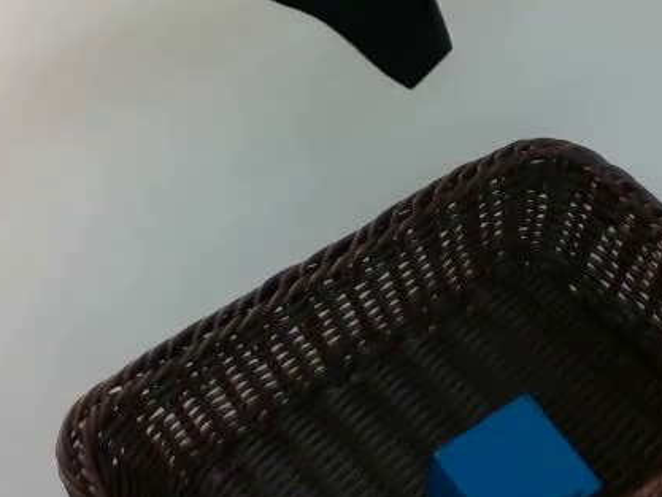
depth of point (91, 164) about 0.594m
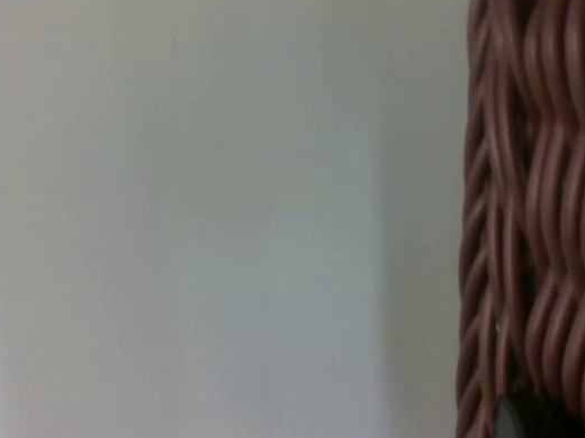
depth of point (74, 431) about 0.214m
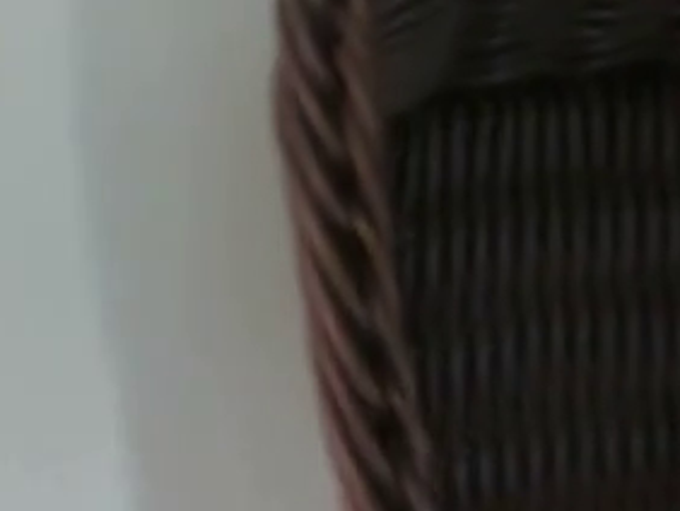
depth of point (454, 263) about 0.305m
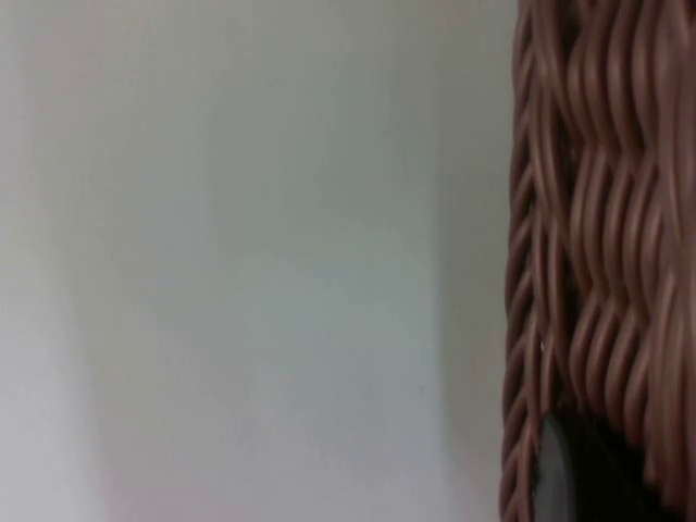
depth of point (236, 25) about 0.207m
